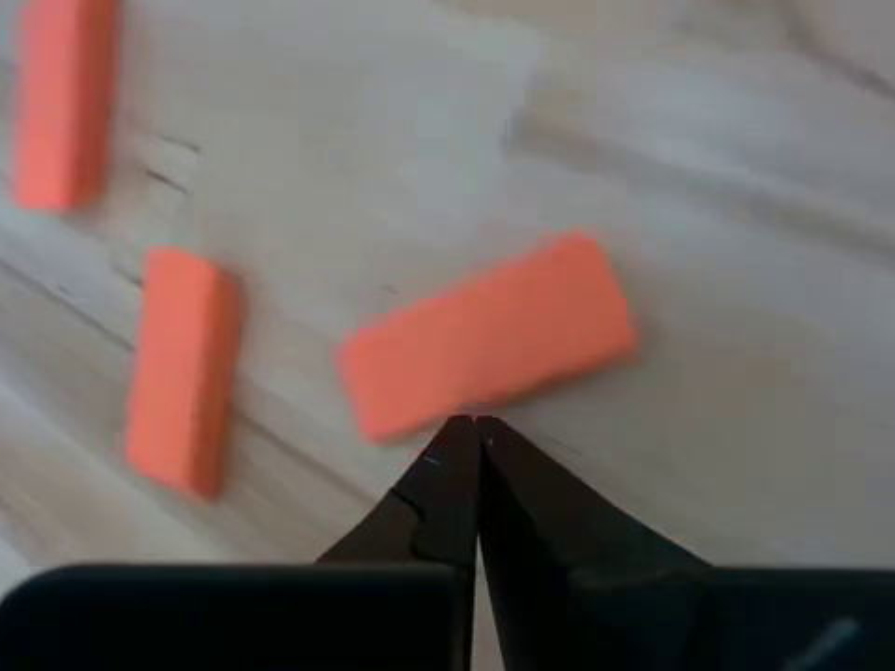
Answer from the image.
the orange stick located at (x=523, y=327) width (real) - 2.3 centimeters.
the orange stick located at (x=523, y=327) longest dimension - 5.6 centimeters.
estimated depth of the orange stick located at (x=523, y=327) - 10.8 centimeters.
